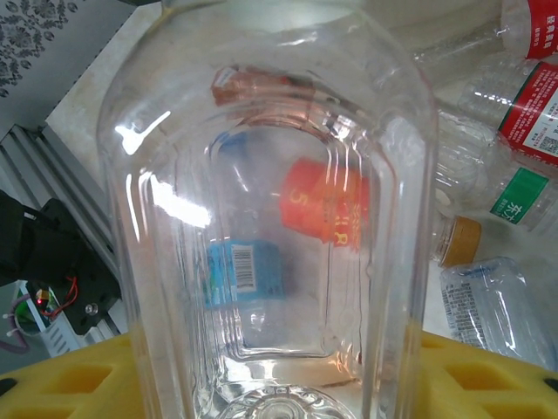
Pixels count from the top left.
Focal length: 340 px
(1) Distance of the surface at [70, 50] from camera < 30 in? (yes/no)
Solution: Yes.
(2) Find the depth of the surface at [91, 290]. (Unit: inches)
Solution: Approx. 15.6 in.
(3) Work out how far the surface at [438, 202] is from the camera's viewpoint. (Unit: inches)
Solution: Approx. 10.9 in.
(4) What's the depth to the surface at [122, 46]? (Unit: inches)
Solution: Approx. 21.0 in.
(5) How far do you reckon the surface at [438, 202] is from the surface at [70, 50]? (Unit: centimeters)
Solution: Approx. 63.2 cm.
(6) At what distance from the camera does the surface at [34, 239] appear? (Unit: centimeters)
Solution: Approx. 36.5 cm.
